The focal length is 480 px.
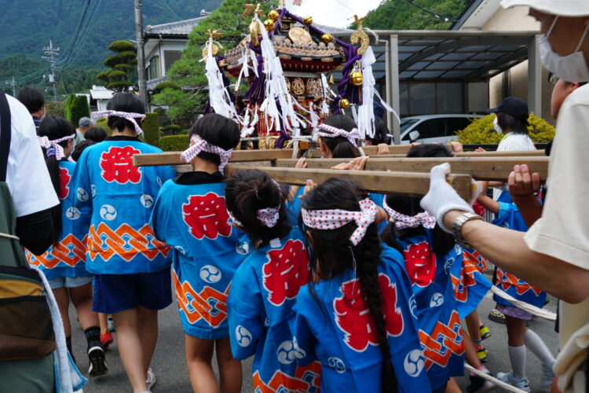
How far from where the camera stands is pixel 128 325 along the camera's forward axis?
322 centimetres

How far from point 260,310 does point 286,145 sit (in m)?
2.53

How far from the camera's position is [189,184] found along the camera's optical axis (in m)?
2.66

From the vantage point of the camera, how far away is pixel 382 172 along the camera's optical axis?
1652mm

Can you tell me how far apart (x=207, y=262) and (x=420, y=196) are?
1463mm

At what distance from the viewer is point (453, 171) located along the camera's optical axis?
5.49 feet

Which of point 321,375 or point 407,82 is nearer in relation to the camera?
point 321,375

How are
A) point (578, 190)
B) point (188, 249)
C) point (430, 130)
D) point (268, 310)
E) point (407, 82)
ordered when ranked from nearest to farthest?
point (578, 190) → point (268, 310) → point (188, 249) → point (430, 130) → point (407, 82)

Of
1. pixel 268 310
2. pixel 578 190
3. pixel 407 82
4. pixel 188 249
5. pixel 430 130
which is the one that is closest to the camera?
pixel 578 190

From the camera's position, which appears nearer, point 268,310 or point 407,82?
point 268,310

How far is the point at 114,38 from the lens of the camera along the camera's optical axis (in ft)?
251

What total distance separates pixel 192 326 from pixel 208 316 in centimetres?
12

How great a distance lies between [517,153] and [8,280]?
2.11 m

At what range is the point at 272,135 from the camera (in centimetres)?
504

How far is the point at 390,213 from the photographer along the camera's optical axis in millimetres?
2336

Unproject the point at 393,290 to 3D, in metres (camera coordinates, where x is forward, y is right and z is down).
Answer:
(1.88, 0.39, 0.37)

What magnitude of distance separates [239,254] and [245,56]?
3.00 m

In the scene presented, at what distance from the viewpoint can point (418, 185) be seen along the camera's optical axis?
1.45 metres

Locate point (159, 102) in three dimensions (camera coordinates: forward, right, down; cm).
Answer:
(1822, -516, -358)

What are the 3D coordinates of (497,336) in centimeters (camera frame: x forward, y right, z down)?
(409, 173, 119)

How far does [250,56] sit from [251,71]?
30 cm

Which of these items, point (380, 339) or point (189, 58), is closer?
point (380, 339)

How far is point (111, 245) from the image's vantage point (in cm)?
316
